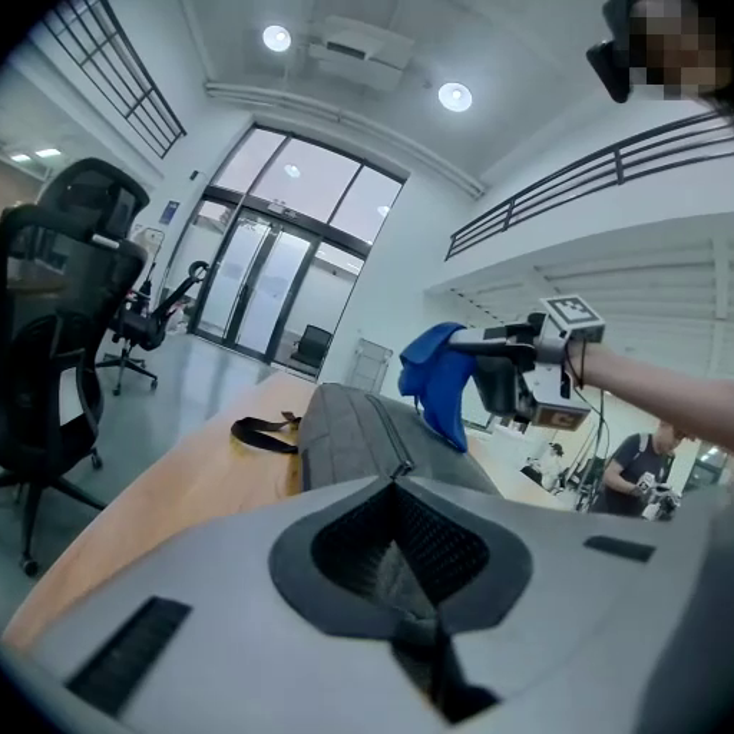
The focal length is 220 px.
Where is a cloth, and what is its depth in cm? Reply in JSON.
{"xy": [436, 373], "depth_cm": 29.6}
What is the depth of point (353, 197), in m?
3.51
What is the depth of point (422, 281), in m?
3.85
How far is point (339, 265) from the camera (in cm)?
370.6
